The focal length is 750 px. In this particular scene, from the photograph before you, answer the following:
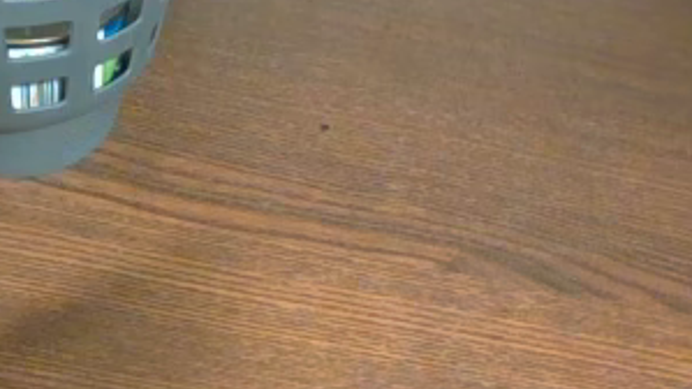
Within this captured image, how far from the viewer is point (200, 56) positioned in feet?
1.05

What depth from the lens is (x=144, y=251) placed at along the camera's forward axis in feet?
0.83

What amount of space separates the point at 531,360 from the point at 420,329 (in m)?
0.04

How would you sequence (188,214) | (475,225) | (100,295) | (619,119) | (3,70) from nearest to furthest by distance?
1. (3,70)
2. (100,295)
3. (188,214)
4. (475,225)
5. (619,119)

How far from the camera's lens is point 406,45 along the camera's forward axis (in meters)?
0.36

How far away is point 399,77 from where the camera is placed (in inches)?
13.62

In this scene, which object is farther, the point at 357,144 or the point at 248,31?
the point at 248,31

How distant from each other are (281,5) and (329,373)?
0.19 m

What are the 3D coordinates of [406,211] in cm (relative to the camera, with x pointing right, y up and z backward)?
(2.3, -0.6, -29.6)

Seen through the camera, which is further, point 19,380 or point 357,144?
point 357,144

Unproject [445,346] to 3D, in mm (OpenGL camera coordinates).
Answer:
(33, -51, -263)

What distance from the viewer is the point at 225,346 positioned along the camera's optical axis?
0.24 m

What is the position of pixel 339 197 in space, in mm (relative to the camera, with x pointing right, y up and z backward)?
(-3, -1, -291)

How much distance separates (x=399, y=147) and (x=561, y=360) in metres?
0.10

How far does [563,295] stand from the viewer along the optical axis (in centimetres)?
29.1

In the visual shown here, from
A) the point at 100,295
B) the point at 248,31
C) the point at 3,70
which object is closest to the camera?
the point at 3,70

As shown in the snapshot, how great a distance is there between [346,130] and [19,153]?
131 millimetres

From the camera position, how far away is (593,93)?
37.6cm

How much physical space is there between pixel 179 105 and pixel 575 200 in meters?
0.17

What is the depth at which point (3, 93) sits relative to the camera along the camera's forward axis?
211 mm

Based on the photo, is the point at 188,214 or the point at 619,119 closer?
the point at 188,214

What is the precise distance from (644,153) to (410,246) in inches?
5.42

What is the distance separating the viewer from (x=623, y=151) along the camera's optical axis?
1.160 feet
